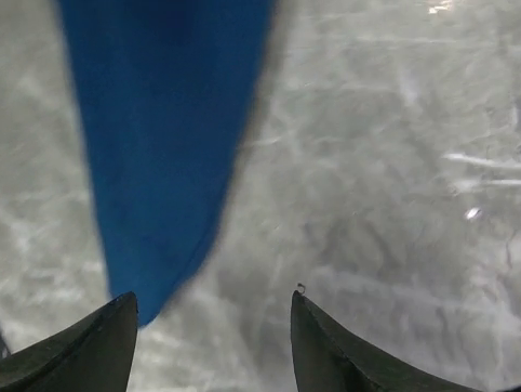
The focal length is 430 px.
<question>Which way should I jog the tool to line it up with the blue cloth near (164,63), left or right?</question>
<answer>Left</answer>
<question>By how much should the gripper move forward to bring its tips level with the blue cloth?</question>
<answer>7.6 cm</answer>
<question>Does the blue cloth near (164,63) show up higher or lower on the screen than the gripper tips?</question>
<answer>Higher</answer>
